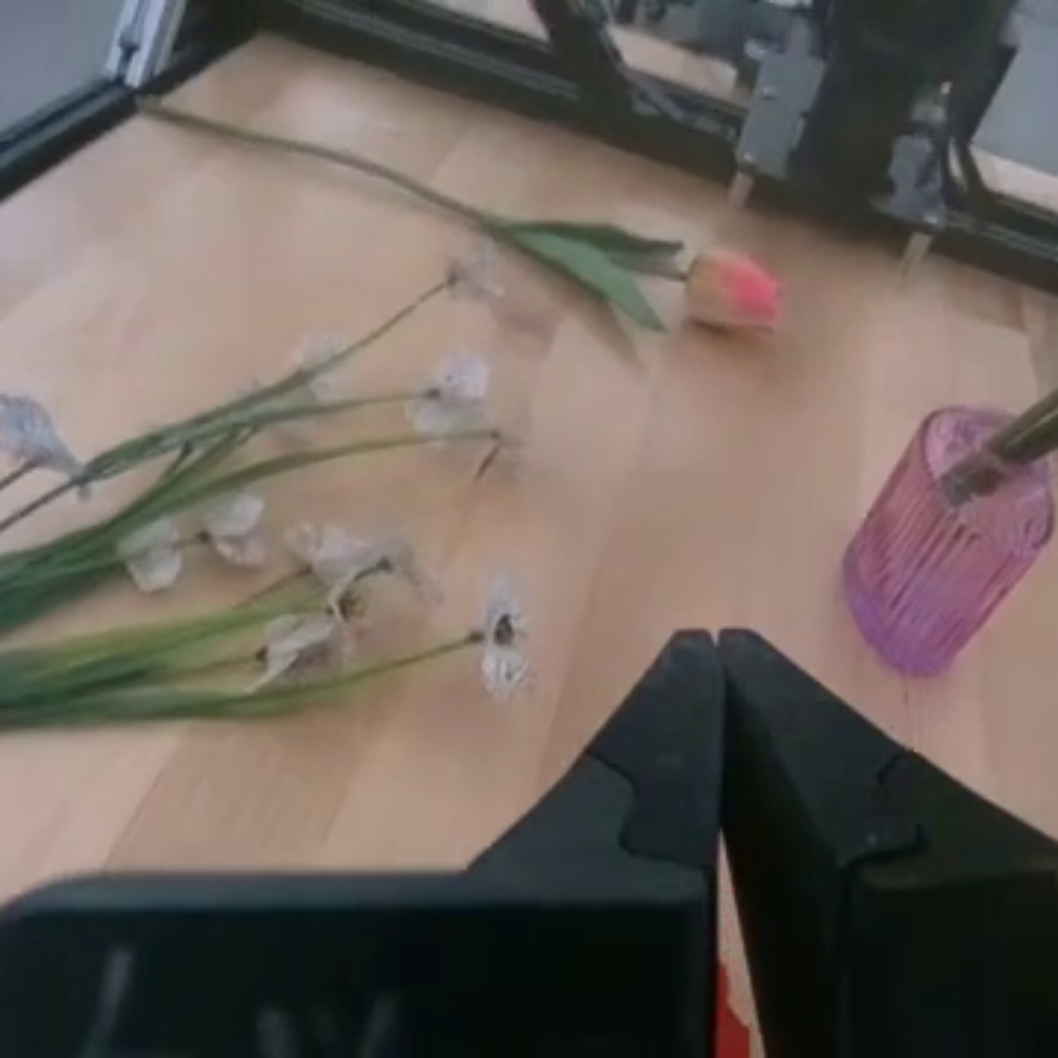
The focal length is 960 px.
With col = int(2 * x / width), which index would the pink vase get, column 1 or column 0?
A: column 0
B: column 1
B

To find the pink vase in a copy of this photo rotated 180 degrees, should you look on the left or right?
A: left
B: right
A

